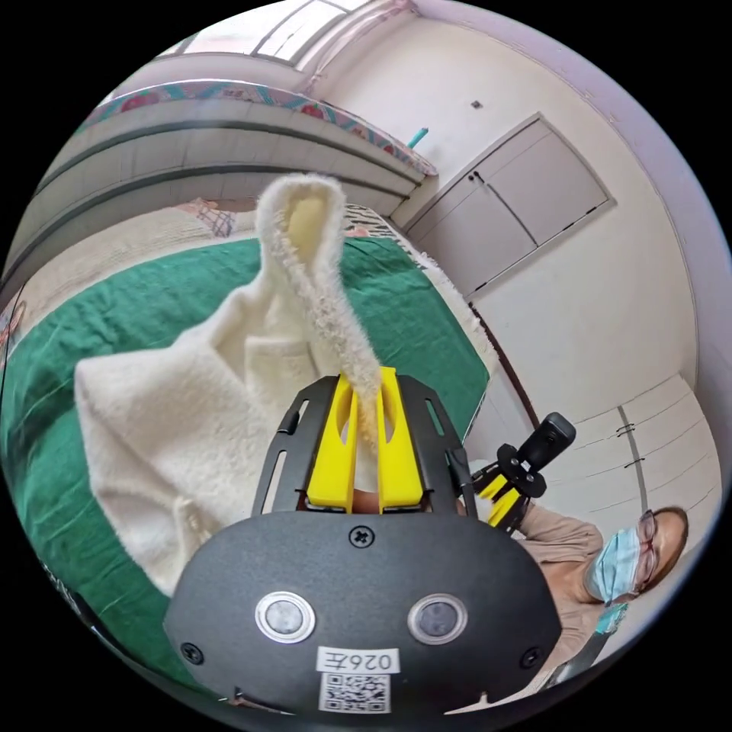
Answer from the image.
[INFO] depth of the spot at pixel x=436, y=242 (centimeters): 228
[INFO] depth of the spot at pixel x=458, y=248 (centimeters): 218
[INFO] depth of the spot at pixel x=489, y=309 (centimeters): 234
[INFO] depth of the spot at pixel x=537, y=298 (centimeters): 193
[INFO] depth of the spot at pixel x=361, y=249 (centimeters): 75
[INFO] depth of the spot at pixel x=544, y=288 (centimeters): 184
[INFO] the spot at pixel x=473, y=293 z-depth (centimeters): 236
[INFO] true distance the spot at pixel x=361, y=249 to the spot at pixel x=436, y=242 (centimeters): 208
